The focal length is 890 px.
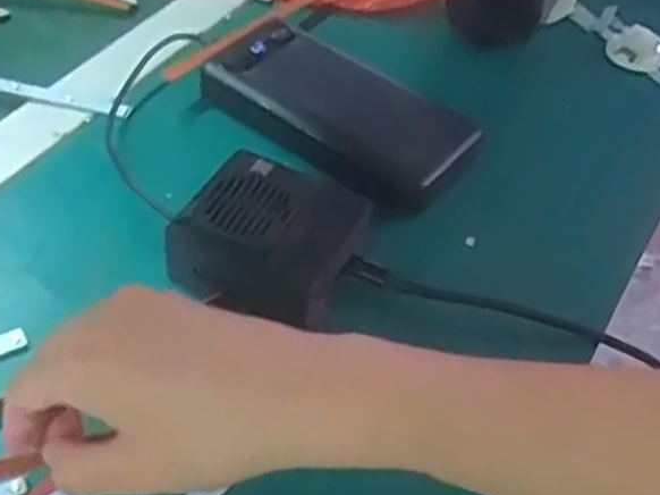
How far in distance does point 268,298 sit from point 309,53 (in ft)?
0.591

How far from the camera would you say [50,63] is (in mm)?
542

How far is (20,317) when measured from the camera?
1.326 ft

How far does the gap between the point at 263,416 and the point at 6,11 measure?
0.388 m

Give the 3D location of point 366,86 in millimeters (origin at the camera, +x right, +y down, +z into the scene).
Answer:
(21, -91, 501)

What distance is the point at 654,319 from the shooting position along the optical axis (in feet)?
4.572

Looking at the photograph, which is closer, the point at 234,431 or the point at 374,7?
the point at 234,431

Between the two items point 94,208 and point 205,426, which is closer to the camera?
point 205,426

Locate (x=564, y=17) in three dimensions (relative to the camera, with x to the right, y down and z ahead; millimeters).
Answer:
(156, -153, 590)

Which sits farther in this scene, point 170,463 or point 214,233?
point 214,233

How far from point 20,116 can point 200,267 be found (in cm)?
16.5

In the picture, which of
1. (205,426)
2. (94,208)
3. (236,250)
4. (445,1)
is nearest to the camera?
(205,426)

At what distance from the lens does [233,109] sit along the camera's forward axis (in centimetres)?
50.3

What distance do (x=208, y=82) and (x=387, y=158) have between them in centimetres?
11.7

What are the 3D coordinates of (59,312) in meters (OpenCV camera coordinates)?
(-0.124, 0.030, 0.405)

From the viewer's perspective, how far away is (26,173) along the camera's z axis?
45.5 cm

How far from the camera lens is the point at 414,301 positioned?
0.424 metres

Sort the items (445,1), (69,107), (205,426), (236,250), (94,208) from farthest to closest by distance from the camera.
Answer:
1. (445,1)
2. (69,107)
3. (94,208)
4. (236,250)
5. (205,426)

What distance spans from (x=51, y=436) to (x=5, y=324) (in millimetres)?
94

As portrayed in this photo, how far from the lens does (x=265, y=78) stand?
0.503m

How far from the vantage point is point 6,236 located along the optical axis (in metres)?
0.430

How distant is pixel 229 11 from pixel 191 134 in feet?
0.385

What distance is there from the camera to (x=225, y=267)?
40.0 cm
